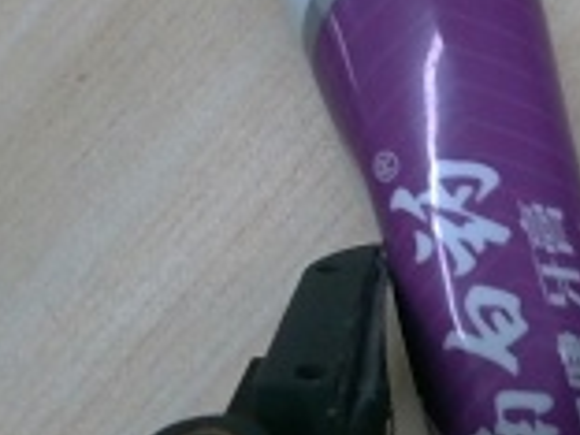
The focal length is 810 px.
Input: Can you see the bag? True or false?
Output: false
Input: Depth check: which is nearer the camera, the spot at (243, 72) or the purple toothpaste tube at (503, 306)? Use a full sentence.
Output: From the camera's viewpoint, the closer of the spot at (243, 72) and the purple toothpaste tube at (503, 306) is the purple toothpaste tube at (503, 306).
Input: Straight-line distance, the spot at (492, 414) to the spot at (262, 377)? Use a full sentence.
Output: The spot at (492, 414) and the spot at (262, 377) sit about 2.3 cm from each other.
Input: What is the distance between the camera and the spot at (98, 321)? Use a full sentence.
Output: The z-distance from the camera to the spot at (98, 321) is 13.0 cm.
